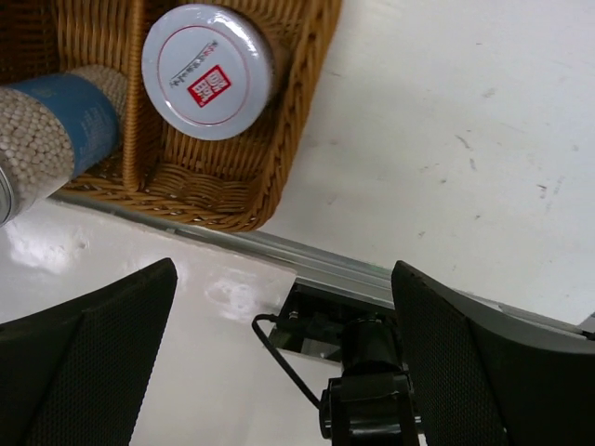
Q: distance between the blue-labelled bottle at <56, 130> and pixel <280, 137>? Round it.
Answer:
0.12 m
What depth would a depth sensor at the camera report for the metal rail at <353, 273>? Round it.
Answer:
0.38 m
distance from camera to pixel <123, 224>? Round it.
Answer:
0.35 m
How far does the blue-labelled bottle at <56, 130> lie from the point of view of this shot? Round it.
Answer:
0.19 m
Let me know the depth of pixel <74, 311>. Round it.
Answer:
0.09 m
Please report the distance between the lens and pixel <397, 414>. Round it.
Answer:
0.28 m
What's the z-distance of pixel <454, 222> from the camera? Round it.
Answer:
0.33 m
